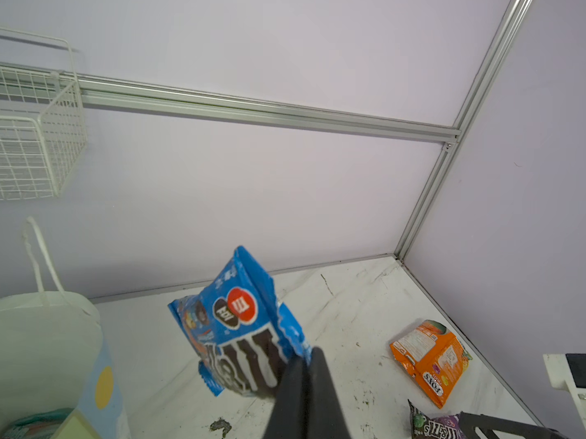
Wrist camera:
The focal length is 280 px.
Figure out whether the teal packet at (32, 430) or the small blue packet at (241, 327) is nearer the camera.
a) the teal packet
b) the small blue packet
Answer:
b
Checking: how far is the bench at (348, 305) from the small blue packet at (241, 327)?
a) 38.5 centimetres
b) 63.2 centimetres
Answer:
b
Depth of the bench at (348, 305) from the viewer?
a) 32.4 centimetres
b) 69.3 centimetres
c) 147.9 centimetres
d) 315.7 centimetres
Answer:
b
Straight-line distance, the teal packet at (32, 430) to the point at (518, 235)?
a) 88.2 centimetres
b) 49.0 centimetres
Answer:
a
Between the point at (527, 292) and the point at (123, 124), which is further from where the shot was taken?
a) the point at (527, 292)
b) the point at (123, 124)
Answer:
a
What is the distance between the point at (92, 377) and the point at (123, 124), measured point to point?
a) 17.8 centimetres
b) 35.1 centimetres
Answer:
b
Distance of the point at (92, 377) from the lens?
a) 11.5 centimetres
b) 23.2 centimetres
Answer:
b
